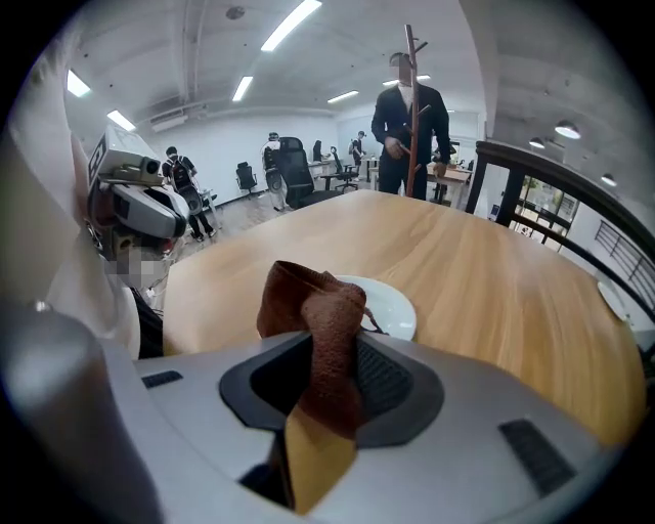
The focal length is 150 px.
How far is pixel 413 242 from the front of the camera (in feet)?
0.99

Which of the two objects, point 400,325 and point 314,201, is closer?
point 400,325

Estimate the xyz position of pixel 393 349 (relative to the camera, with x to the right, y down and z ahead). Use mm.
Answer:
(34, 49, 74)

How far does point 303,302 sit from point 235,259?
0.25 meters

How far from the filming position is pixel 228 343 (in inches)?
6.12

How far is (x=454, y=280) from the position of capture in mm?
205

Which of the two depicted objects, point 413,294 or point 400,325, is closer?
point 400,325

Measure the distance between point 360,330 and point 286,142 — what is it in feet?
6.48

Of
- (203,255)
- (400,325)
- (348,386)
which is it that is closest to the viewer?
(348,386)

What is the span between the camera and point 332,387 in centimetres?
8.2

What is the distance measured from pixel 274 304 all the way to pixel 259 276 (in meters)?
0.14

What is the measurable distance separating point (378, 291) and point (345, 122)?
6662 mm

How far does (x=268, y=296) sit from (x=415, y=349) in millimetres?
116

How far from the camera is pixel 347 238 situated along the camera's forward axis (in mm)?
328

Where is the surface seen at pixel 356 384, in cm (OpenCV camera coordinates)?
(1.7, 8.6, 8.9)

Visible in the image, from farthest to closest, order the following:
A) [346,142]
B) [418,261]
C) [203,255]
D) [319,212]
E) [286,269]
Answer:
[346,142], [319,212], [203,255], [418,261], [286,269]

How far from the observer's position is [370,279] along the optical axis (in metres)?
0.21

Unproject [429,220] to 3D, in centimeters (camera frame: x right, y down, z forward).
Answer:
(27.3, -10.9, 38.3)

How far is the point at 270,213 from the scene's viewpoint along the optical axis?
10.320 feet

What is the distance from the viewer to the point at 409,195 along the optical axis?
847 mm

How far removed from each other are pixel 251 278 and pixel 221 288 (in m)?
0.06

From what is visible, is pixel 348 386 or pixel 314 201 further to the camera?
pixel 314 201

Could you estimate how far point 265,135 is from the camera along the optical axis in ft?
13.61
